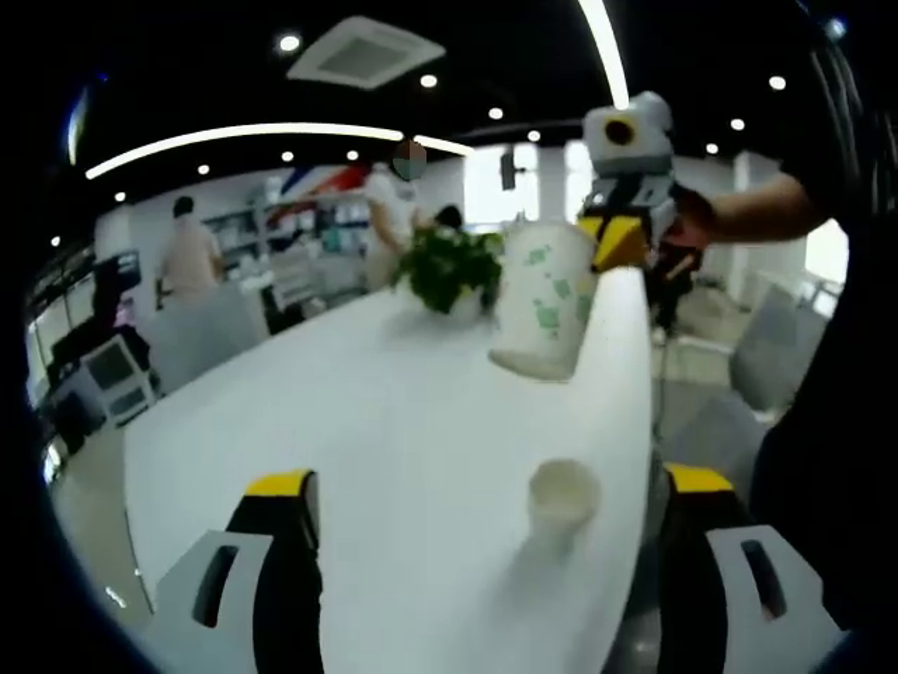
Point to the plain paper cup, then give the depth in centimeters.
x=563, y=497, 24.6 cm
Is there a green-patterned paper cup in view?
yes
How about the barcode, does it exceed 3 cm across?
not visible
